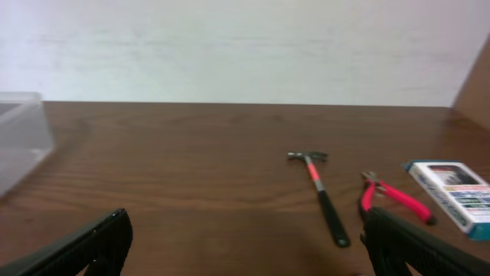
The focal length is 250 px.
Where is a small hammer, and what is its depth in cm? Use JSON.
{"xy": [307, 156], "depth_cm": 41.8}
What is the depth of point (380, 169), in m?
0.403
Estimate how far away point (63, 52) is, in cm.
52.7
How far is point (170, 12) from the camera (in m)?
0.492
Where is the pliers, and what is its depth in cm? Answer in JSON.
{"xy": [375, 184], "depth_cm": 36.1}
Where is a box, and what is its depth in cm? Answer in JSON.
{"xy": [26, 140], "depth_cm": 36.0}
